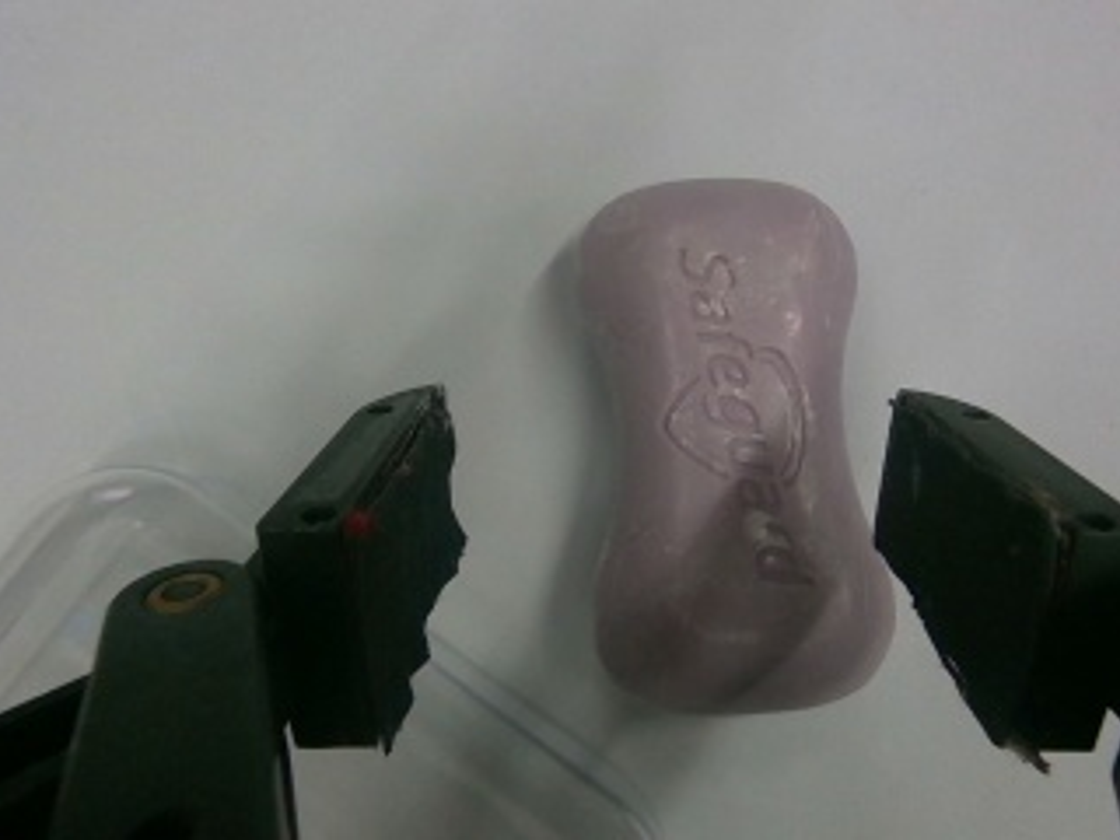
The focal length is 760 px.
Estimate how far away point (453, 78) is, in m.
0.17
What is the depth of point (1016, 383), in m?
0.16
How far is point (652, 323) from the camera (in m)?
0.13
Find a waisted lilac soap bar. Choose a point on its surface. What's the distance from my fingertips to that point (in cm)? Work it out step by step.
Where the fingertips would meet: at (663, 471), depth: about 11.4 cm
Waisted lilac soap bar: at (743, 589), depth: about 11.9 cm
Forward = object depth - fingertip depth = 11.9 - 11.4 = 0.5 cm
Right of the fingertips: about 1.3 cm
Down from the fingertips: about 1.9 cm
Total distance = sqrt(forward^2 + right^2 + down^2) = sqrt(0.5^2 + 1.3^2 + 1.9^2) = 2.4 cm
